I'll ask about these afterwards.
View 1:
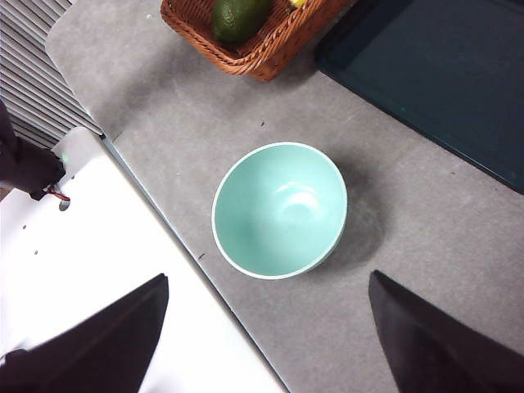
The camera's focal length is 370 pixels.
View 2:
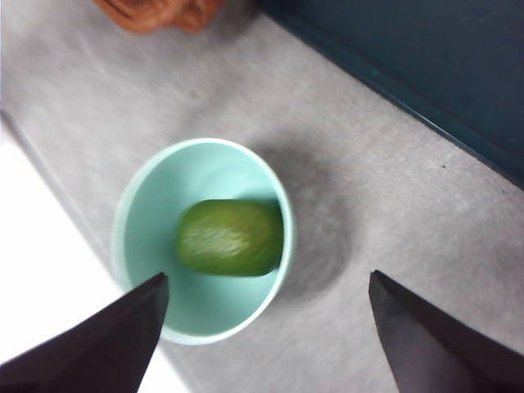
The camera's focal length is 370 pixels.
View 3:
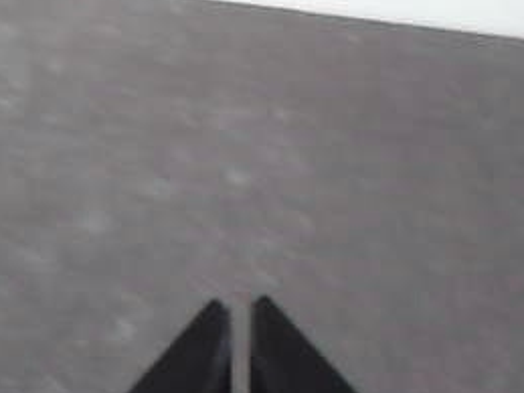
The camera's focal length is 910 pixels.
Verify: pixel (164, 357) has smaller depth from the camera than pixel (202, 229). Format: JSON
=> {"result": true}
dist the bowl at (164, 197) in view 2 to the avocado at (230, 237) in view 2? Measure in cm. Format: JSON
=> {"result_cm": 6.5}
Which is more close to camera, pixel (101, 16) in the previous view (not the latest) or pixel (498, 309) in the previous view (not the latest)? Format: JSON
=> {"result": "pixel (498, 309) in the previous view (not the latest)"}
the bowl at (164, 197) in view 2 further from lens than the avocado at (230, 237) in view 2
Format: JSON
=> {"result": true}
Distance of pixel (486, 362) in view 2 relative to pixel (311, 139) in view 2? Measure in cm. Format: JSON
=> {"result_cm": 20.3}
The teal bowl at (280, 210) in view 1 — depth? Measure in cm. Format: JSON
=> {"result_cm": 36.2}
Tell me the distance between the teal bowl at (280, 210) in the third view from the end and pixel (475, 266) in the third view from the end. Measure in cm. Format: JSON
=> {"result_cm": 17.1}
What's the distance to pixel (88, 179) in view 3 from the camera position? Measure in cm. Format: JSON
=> {"result_cm": 46.5}
